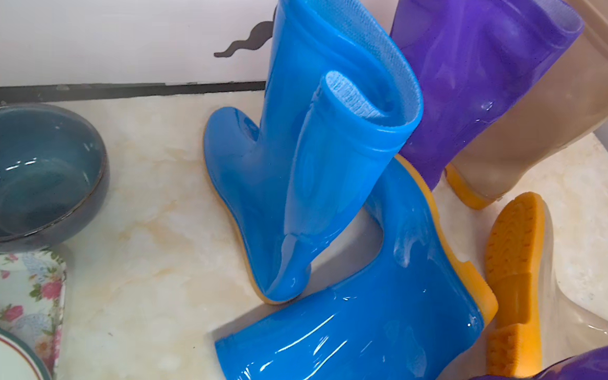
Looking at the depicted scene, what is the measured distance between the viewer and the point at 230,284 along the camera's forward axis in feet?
1.252

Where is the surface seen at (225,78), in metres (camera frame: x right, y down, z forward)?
(-0.115, -0.159, 0.559)

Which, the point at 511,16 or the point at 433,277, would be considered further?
the point at 433,277

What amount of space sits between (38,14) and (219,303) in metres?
0.359

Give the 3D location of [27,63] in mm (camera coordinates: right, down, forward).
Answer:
(-326, -140, 463)

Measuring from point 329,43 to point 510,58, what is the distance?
20.7cm

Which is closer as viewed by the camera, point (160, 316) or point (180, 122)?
point (160, 316)

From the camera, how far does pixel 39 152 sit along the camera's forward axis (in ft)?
1.276

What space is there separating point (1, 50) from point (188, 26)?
0.204 meters

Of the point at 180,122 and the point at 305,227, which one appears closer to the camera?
the point at 305,227

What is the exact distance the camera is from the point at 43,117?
0.376 meters

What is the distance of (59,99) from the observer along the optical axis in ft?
1.566

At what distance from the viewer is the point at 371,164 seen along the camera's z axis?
0.582ft

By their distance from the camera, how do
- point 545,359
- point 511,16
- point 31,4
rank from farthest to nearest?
1. point 31,4
2. point 545,359
3. point 511,16

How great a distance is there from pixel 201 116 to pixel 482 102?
347 mm

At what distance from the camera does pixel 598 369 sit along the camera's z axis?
0.608 feet

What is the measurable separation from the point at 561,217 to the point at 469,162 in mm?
202

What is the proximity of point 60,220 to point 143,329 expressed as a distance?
11.7 centimetres

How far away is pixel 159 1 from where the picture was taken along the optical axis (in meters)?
0.452

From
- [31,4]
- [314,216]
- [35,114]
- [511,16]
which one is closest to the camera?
[314,216]

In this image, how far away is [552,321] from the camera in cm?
35.9

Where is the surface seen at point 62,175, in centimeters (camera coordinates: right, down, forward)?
(-24.6, -1.3, 39.3)

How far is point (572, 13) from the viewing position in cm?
28.4
